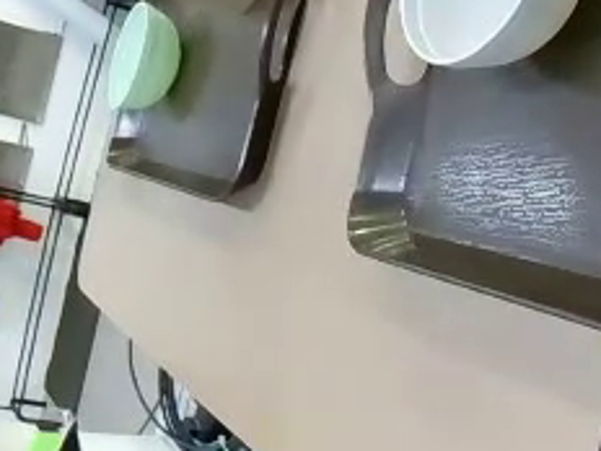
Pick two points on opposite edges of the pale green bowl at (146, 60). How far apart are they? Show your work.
Physical span ≈ 10.1 cm
Opposite edges: (131, 110), (160, 13)
Span in the image = √((160 − 131)² + (110 − 13)²) = 101 px
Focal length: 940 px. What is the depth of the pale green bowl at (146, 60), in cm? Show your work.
Depth = focal length × physical span ÷ span in the image = 940 × 10.1 ÷ 101 = 94.0 cm
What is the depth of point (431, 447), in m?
0.470
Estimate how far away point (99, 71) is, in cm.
443.8
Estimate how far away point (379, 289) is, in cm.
54.7
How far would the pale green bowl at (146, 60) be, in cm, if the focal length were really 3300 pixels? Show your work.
Depth = focal length × physical span ÷ span in the image = 3300 × 10.1 ÷ 101 = 330.0 cm
